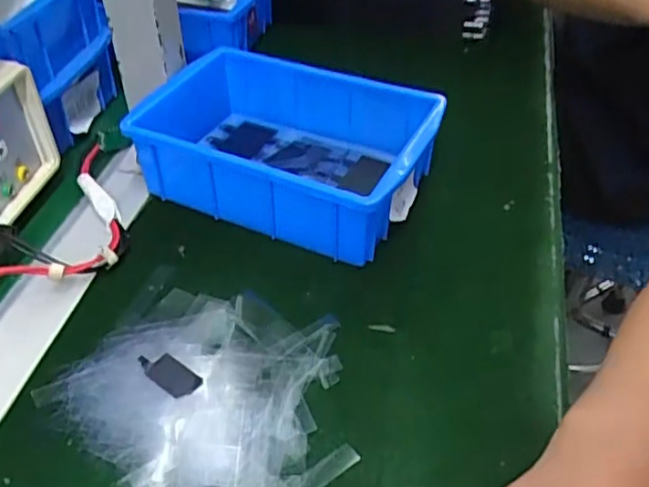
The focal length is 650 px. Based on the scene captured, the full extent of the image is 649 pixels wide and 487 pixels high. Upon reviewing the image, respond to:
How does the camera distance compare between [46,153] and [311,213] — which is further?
[46,153]

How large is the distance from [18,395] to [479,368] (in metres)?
0.263

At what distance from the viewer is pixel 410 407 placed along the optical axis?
355mm

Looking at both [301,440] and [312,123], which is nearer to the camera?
[301,440]

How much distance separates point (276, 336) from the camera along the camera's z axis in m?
0.389

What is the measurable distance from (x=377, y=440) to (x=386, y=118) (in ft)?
0.801

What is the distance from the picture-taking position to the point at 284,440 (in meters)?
0.341

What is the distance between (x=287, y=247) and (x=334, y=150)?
0.321ft

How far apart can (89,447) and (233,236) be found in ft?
0.574

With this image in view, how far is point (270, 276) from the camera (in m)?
0.428

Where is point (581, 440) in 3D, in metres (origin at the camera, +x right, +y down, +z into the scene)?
(0.116, 0.089, 0.300)

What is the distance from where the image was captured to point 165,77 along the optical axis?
1.589 feet

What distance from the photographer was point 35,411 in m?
0.351

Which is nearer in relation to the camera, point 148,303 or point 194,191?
point 148,303

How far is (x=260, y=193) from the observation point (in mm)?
418

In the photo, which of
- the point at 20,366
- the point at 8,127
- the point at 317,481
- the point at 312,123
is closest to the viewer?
the point at 317,481

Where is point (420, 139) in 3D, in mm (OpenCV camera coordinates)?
(63, -69, 431)

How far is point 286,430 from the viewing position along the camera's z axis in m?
0.345

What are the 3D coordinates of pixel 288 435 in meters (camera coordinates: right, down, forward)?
(-0.019, 0.102, 0.343)

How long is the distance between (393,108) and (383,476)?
0.264 m

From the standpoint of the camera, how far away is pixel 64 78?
48.0 centimetres

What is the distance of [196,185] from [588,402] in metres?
0.276

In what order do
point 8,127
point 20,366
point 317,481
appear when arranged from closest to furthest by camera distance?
1. point 317,481
2. point 20,366
3. point 8,127
